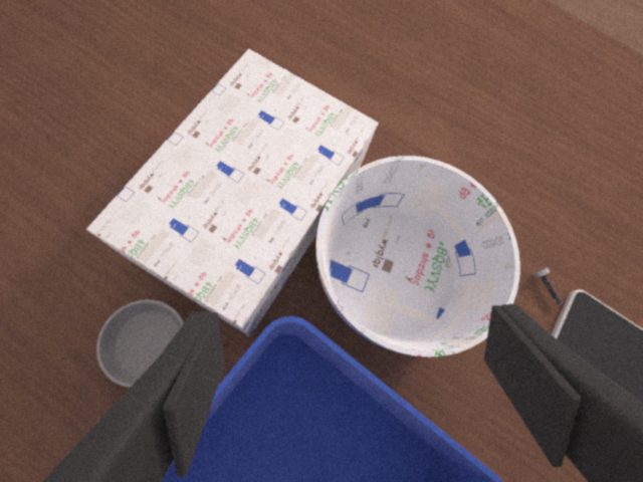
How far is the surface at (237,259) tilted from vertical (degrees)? 90
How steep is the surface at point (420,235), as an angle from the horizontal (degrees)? 0
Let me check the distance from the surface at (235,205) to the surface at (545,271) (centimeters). 28.9
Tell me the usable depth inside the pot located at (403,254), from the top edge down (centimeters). 7.2
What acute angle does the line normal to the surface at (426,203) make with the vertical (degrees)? 75
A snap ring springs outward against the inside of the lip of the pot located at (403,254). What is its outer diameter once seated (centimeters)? 14.8
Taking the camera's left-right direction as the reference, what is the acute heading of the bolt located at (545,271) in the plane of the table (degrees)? 65
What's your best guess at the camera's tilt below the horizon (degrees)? 71
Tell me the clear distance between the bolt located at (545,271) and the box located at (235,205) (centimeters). 19.6
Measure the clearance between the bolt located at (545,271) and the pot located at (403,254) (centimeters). 7.1
